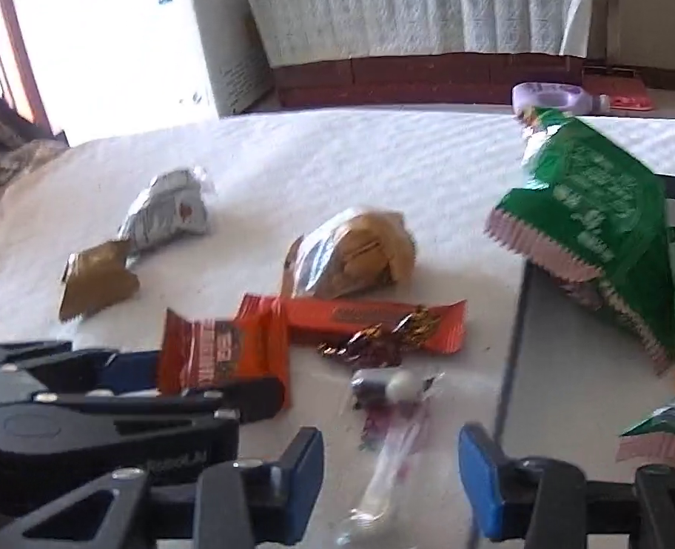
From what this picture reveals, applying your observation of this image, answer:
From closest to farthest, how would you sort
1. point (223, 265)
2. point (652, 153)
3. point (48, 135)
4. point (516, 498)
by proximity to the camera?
point (516, 498) → point (223, 265) → point (652, 153) → point (48, 135)

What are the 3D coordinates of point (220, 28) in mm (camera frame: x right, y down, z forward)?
(-456, -932, 1908)

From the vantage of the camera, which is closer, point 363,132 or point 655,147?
point 655,147

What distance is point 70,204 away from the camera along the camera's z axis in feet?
1.708

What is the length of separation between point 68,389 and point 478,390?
0.185 metres

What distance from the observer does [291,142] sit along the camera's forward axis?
0.526 meters

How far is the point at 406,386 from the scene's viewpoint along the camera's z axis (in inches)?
9.07

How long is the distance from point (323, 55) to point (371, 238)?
183.9 centimetres

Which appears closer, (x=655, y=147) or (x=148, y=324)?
(x=148, y=324)

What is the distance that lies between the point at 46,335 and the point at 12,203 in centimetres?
32.2

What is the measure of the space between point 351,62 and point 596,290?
6.162 feet

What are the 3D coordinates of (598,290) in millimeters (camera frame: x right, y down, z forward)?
(116, 6, 226)

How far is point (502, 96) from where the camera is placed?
5.988ft

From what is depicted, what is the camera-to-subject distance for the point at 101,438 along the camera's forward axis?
145 millimetres

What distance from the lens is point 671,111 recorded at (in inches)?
66.49

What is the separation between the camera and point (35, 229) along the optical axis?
0.491m

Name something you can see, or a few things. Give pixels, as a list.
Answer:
- clear candy wrapper (389, 436)

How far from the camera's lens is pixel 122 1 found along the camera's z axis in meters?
1.773
